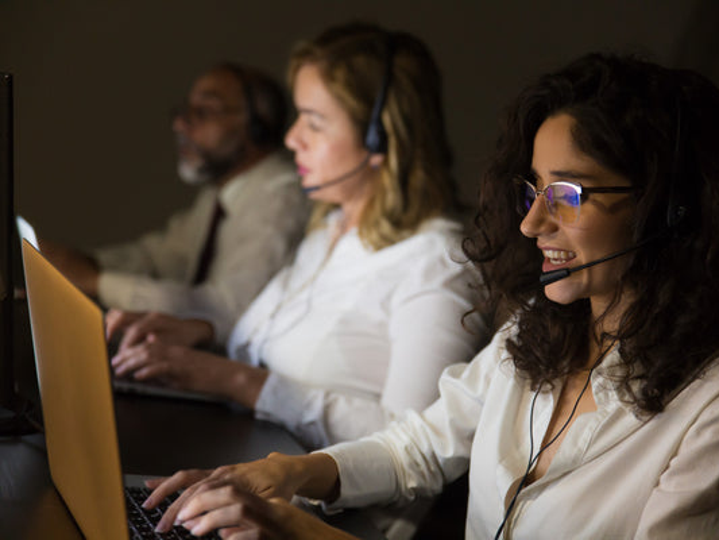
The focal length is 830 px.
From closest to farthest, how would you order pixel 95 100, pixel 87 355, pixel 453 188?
1. pixel 87 355
2. pixel 453 188
3. pixel 95 100

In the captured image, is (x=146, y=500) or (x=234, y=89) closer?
(x=146, y=500)

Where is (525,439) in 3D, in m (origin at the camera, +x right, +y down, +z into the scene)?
(0.22, 0.23, 1.12)

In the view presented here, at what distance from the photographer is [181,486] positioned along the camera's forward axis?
1.03 meters

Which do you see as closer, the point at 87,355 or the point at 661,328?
the point at 87,355

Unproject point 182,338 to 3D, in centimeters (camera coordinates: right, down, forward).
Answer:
(-39, 15, 183)

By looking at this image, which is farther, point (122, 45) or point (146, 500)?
point (122, 45)

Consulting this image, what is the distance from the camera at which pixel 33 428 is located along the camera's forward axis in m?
1.27

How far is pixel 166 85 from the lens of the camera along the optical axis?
340cm

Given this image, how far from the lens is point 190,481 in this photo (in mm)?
1036

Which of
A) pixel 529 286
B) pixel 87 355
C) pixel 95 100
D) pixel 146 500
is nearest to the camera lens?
pixel 87 355

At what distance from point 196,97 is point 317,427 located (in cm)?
170

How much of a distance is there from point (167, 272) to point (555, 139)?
7.00ft

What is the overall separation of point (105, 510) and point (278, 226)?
165 cm

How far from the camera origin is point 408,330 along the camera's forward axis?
1500 mm

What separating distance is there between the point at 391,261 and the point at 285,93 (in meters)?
1.53

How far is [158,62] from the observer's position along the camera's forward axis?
337cm

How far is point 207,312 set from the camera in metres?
2.28

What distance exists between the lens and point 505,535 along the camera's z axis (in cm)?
106

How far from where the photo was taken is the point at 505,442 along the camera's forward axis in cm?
112

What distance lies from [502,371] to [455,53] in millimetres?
1976

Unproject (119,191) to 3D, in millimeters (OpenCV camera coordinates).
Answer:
(-993, -326, 3465)

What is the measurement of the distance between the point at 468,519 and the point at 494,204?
0.46 m
